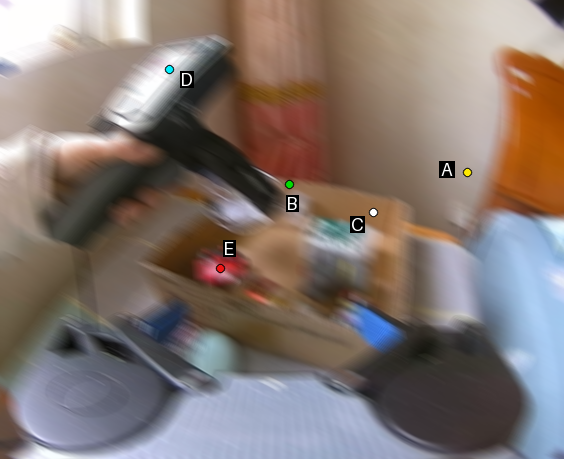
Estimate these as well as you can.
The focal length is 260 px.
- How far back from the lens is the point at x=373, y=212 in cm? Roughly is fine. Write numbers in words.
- thirty-eight centimetres
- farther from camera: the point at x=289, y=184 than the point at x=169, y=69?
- yes
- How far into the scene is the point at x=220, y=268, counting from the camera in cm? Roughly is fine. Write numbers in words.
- twenty-nine centimetres
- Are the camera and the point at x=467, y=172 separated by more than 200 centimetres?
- no
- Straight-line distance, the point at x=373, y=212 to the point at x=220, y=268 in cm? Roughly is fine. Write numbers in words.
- twenty-four centimetres
